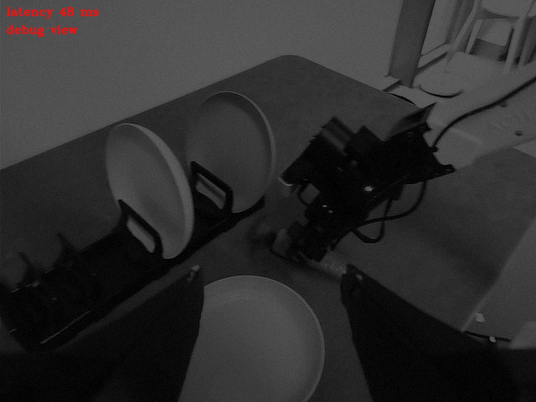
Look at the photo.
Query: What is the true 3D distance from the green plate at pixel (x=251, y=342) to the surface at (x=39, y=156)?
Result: approximately 602 millimetres
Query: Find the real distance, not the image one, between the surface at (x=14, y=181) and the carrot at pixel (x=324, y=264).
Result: approximately 606 millimetres
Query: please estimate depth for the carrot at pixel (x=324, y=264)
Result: approximately 576 millimetres
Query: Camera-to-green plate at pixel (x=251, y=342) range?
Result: approximately 504 millimetres
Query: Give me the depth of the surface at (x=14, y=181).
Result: approximately 730 millimetres
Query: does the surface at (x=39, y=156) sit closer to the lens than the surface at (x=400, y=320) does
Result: no
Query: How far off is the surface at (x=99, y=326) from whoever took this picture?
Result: approximately 521 millimetres
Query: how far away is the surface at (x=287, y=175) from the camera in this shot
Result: approximately 494 millimetres
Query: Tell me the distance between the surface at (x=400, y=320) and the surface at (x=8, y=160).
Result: approximately 880 millimetres
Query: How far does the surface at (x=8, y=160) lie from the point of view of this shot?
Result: approximately 762 millimetres
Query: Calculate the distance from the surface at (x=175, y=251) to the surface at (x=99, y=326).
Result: approximately 139 millimetres
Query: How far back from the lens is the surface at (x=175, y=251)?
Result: approximately 548 millimetres
